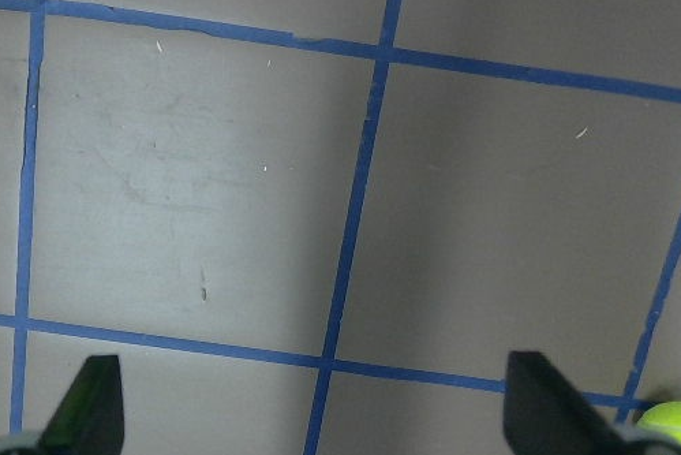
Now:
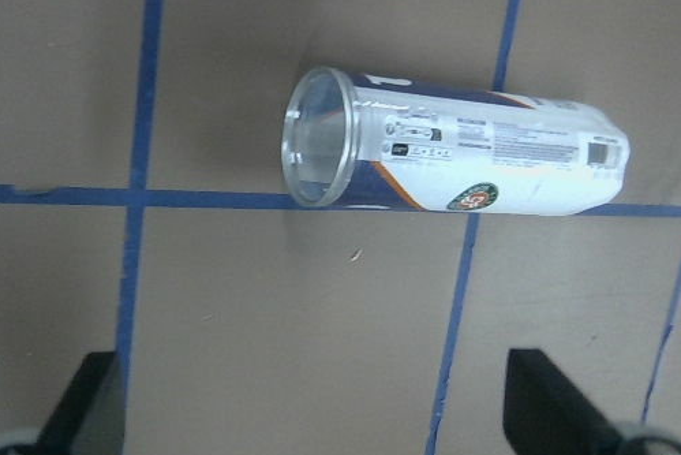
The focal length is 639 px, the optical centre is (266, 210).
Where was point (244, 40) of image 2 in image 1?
out of view
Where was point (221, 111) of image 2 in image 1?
out of view
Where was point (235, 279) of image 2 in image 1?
[460, 136]
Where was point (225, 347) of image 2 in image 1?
[445, 196]
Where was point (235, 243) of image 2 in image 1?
[463, 104]
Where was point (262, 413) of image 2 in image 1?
[472, 264]
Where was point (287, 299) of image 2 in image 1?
[506, 163]
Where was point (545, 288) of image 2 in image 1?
out of view
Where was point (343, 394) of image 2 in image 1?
[553, 265]
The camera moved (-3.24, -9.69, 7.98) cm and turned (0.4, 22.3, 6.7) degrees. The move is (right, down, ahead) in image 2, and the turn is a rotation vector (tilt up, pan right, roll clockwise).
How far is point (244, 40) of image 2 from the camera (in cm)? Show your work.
Same point in image 1: out of view, so can't triangulate
Depth ≈ 36.1 cm
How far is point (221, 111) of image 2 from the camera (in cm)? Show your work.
Same point in image 1: out of view, so can't triangulate
Depth ≈ 36.5 cm
